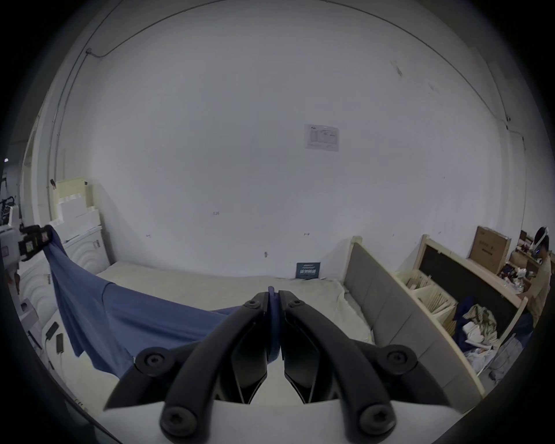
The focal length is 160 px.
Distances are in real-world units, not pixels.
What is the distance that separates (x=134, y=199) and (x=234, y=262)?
0.980m

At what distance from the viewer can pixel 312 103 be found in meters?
0.853

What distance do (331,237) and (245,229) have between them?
58.5 cm

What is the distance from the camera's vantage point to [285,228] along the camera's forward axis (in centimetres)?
107.5

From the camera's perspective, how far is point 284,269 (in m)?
1.152

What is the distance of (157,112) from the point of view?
2.685 feet

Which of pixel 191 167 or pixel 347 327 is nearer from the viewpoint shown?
pixel 347 327

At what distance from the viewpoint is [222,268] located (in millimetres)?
1142

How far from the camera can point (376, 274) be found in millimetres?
694

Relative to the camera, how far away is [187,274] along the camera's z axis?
3.555 ft

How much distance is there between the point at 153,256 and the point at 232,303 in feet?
2.810

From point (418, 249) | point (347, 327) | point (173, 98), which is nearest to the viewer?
point (347, 327)

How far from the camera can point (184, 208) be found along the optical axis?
3.362ft

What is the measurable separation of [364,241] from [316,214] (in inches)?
17.21

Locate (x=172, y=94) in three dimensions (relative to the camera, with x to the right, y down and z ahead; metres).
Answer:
(-0.766, -0.934, 0.785)

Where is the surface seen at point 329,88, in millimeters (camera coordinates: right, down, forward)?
(346, -886, 816)

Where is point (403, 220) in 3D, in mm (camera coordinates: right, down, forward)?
(1019, -15, 1076)

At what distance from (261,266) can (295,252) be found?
0.865 ft

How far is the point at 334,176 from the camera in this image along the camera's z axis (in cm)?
98.8

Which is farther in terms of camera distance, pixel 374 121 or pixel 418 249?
pixel 418 249

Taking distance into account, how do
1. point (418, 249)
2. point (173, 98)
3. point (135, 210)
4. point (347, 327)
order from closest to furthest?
point (347, 327) → point (173, 98) → point (135, 210) → point (418, 249)

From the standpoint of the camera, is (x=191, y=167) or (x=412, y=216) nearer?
(x=191, y=167)

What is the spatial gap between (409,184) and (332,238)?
0.772 meters
